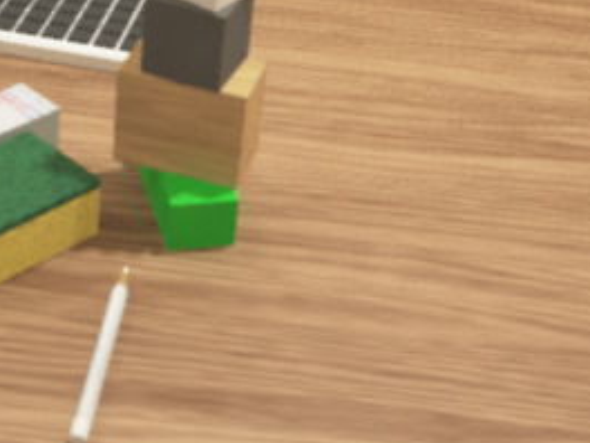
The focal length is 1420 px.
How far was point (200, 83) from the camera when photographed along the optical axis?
2.589 ft

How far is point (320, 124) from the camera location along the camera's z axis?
0.956 m

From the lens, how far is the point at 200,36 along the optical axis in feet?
2.534

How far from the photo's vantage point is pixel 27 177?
0.799m

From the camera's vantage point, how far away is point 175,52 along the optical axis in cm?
78.3

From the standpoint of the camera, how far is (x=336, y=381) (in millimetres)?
753

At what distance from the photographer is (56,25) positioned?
992 millimetres

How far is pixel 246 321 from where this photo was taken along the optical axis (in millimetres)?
784
